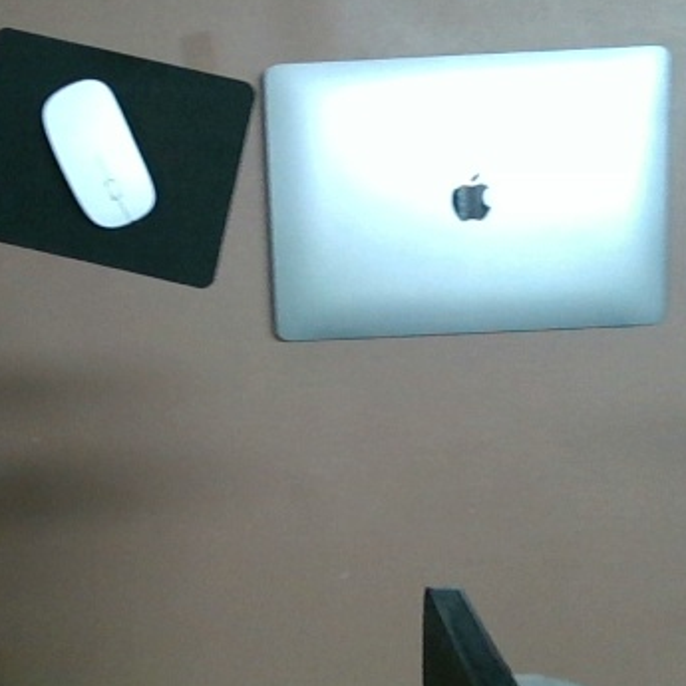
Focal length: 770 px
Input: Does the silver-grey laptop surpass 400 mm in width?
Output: no
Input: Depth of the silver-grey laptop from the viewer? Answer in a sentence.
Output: The depth at the silver-grey laptop is 588 mm.
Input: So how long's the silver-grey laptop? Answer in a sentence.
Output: The physical length of the silver-grey laptop comes to roughly 301 mm.
